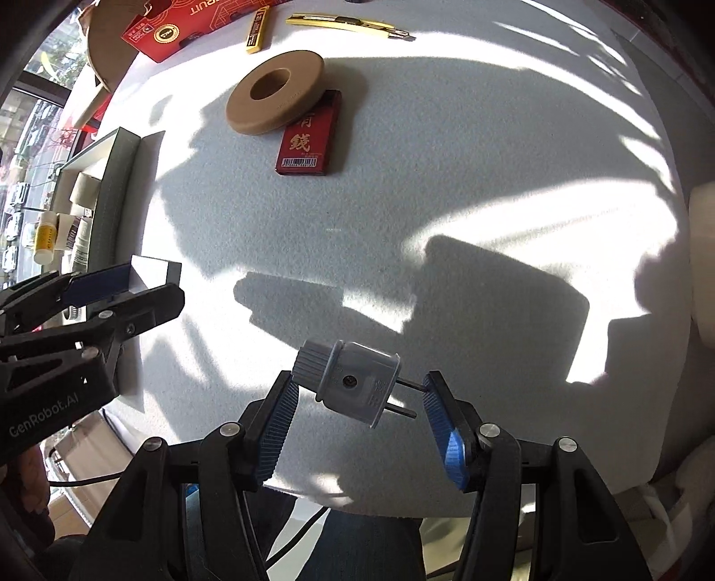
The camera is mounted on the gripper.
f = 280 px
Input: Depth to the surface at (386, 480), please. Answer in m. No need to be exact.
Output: The range from the camera to the surface at (386, 480) is 0.15 meters.
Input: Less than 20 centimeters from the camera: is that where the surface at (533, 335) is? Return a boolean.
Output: True
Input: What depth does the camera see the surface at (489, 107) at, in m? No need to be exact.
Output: The surface at (489, 107) lies at roughly 0.13 meters from the camera.
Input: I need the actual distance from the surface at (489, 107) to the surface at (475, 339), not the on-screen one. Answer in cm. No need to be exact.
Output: Between the surface at (489, 107) and the surface at (475, 339), the distance is 15 centimeters.
